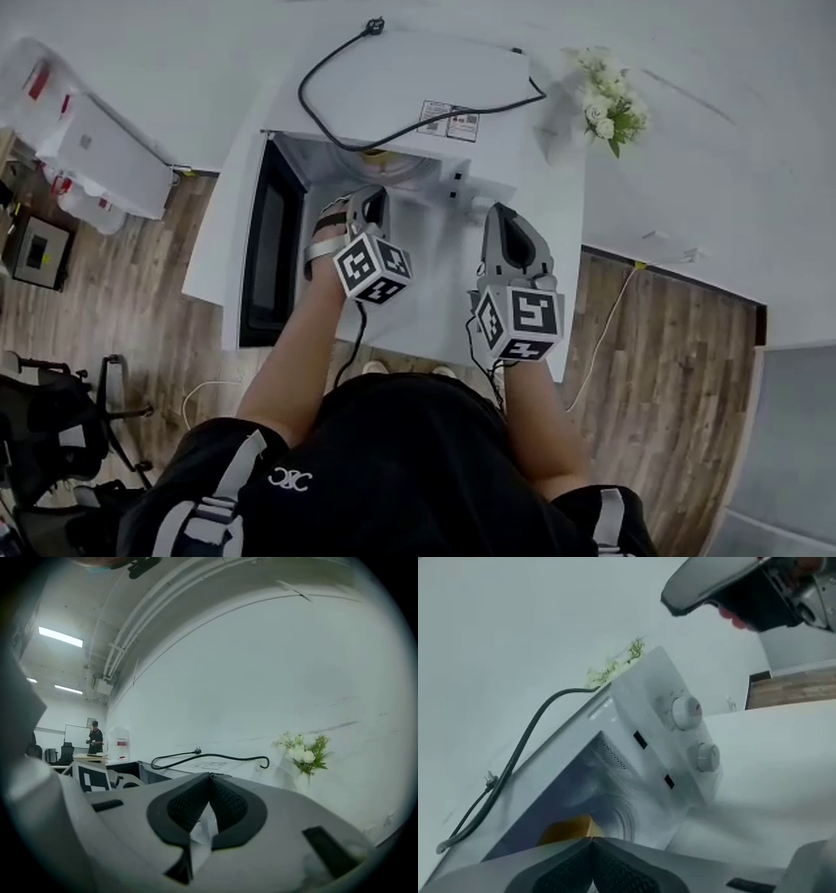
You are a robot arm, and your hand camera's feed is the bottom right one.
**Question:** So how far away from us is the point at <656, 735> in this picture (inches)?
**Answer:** roughly 7.3 inches

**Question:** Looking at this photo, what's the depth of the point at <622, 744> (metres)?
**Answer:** roughly 0.173 metres

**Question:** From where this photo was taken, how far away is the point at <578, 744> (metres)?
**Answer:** roughly 0.143 metres

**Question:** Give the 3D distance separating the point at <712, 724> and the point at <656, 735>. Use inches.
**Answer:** roughly 13.1 inches

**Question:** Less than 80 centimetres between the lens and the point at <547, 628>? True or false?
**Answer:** true

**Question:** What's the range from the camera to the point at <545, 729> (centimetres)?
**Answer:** roughly 39.5 centimetres

